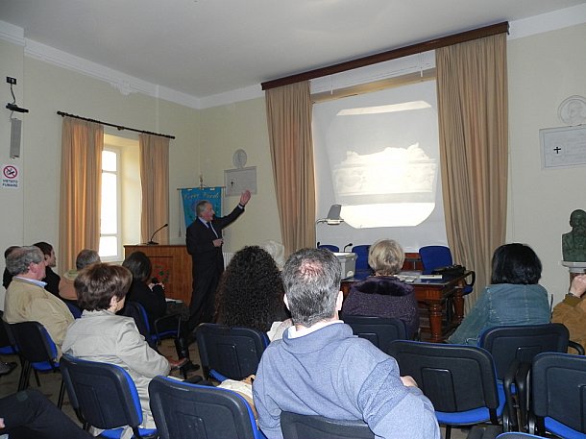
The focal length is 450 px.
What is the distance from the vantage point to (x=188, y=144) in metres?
7.77

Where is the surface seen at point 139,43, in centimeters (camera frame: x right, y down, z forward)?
(-192, -220, 560)

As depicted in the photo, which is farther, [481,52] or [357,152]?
[357,152]

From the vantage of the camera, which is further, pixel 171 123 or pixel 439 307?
pixel 171 123

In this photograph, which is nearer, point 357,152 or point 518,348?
point 518,348

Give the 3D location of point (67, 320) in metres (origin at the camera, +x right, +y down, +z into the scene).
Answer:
(-1.52, 0.68, 3.01)

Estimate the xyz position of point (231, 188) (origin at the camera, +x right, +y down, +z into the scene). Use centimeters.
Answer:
(-104, -52, 761)

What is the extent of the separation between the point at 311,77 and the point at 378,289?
183 inches

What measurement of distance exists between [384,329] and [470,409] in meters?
0.63

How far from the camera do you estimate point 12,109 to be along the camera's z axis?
16.9 feet

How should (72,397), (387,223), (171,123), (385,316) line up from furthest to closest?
(171,123) > (387,223) > (385,316) > (72,397)

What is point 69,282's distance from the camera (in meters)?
3.81

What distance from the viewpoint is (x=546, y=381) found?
171 cm

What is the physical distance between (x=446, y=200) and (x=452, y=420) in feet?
13.1

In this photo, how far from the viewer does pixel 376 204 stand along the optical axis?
20.6 feet

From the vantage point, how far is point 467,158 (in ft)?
17.9

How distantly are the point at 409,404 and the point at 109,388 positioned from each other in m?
1.28

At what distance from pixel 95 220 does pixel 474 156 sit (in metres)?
5.03

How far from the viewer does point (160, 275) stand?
243 inches

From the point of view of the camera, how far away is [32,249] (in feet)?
10.5

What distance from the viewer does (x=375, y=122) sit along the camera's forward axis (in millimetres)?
6250

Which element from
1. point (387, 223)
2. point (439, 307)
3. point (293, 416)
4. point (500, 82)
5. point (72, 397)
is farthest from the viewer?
point (387, 223)

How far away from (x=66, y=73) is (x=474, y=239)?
5663 mm
